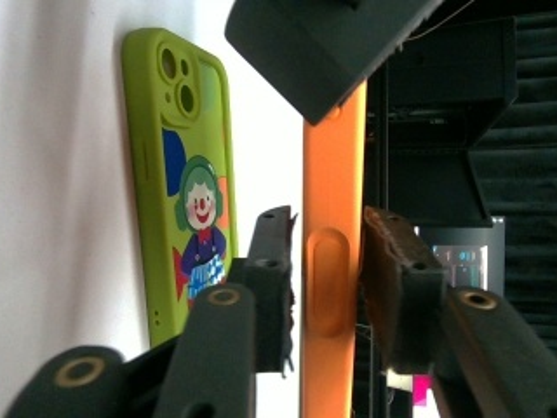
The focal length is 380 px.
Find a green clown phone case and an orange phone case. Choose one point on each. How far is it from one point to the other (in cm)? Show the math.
Green clown phone case: pixel (176, 93), depth ≈ 16.7 cm
Orange phone case: pixel (333, 138), depth ≈ 8.2 cm
Difference in the image plane ≈ 7.0 cm
Depth difference = 16.7 − 8.2 = 8.5 cm
Straight-line distance = √(difference in the image plane² + depth difference²) = √(7.0² + 8.5²) = 11.0 cm
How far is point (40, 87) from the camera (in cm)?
11.6
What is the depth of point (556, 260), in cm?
184.3
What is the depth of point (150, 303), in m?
0.164
